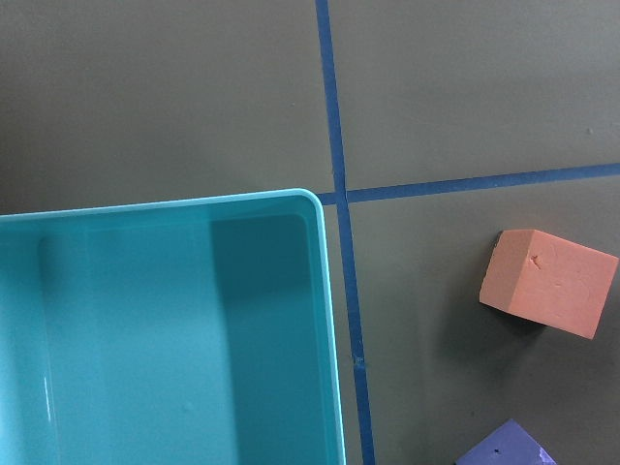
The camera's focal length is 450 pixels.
Give me the depth of the teal tray at 146,330.
A. 22.3 cm B. 36.5 cm
B.

From the orange cube at 547,281, how far is the teal tray at 146,330?
A. 8.9 cm B. 30.5 cm C. 16.5 cm
B.

Find out if the orange cube at 547,281 is farther than 20 cm from the camera
A. No B. Yes
B.

depth from camera for the spot at pixel 419,146
A. 74.3 cm B. 150.8 cm C. 305.8 cm D. 36.7 cm
D.

Where along the depth axis is the spot at pixel 97,304, counting from the camera?
A. 18.1 cm B. 12.7 cm C. 36.5 cm D. 25.7 cm
C.

camera to the spot at pixel 366,268 distance pls
A. 36.8 cm B. 121.0 cm C. 66.7 cm D. 219.4 cm
A.

Range to the spot at pixel 301,291?
A. 36.6 cm B. 19.0 cm C. 9.9 cm D. 70.4 cm
A.

Give me the depth of the spot at pixel 569,201.
A. 36.8 cm B. 23.1 cm C. 58.5 cm D. 14.5 cm
A.

